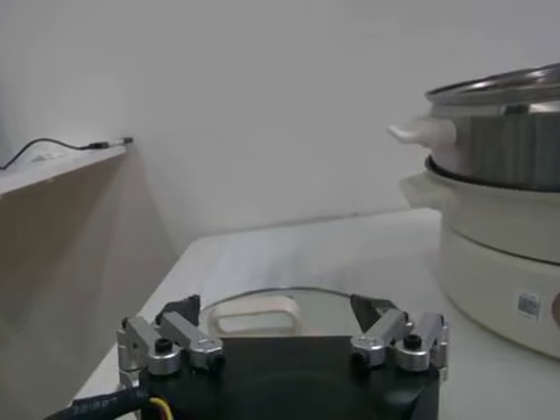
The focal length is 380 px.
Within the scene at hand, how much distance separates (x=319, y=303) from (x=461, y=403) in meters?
0.185

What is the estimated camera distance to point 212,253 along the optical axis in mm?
649

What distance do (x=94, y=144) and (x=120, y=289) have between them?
331 mm

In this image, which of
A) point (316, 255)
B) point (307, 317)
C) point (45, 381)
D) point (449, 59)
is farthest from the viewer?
point (45, 381)

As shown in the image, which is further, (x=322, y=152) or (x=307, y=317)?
(x=322, y=152)

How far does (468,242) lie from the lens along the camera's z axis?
13.81 inches

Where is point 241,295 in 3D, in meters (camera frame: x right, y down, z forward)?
(-0.052, 0.112, 0.491)

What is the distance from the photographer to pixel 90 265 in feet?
2.613

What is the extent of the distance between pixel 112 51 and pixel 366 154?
1.646 ft

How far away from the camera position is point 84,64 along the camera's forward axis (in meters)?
0.678

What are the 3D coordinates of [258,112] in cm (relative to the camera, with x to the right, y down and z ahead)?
(-4.0, -17.7, 68.1)

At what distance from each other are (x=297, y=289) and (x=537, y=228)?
0.900 ft

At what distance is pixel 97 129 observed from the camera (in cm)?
71.1

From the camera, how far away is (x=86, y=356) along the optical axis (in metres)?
0.869

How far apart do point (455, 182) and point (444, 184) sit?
0.062 ft

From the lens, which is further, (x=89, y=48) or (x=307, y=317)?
(x=89, y=48)

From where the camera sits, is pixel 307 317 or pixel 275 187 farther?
pixel 275 187

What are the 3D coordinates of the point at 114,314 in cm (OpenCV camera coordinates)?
(-37.8, 23.8, 82.8)

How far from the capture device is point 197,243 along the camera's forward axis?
2.344ft

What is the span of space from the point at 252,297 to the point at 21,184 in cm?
33.3

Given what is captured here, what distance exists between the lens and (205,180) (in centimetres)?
72.6

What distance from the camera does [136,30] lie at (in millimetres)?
656

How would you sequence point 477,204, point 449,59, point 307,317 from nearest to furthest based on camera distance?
point 477,204
point 307,317
point 449,59
